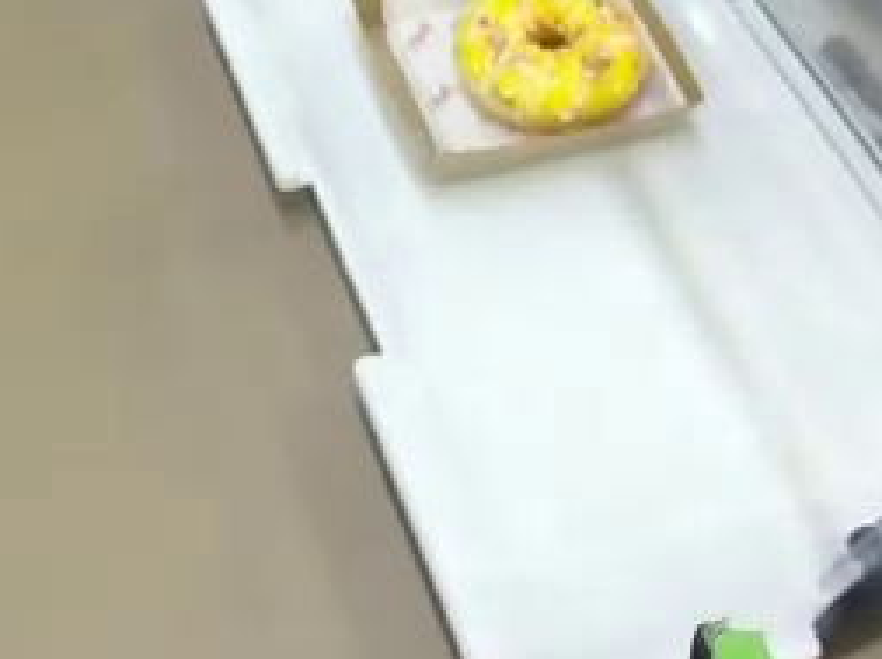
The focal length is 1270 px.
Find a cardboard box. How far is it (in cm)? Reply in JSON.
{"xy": [674, 92], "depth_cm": 60.1}
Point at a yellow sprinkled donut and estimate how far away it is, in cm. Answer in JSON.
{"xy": [549, 50], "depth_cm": 61.9}
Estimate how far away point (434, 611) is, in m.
0.486
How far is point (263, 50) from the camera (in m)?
0.624
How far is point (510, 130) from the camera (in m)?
0.608
